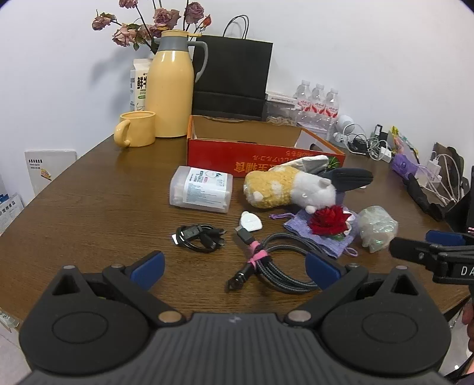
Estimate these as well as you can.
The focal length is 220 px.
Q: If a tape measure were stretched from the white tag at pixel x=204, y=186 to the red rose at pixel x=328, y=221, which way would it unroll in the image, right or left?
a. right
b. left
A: a
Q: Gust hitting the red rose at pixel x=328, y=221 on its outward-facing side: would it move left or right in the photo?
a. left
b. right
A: a
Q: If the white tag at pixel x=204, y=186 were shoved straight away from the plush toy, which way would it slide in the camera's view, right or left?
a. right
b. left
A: b
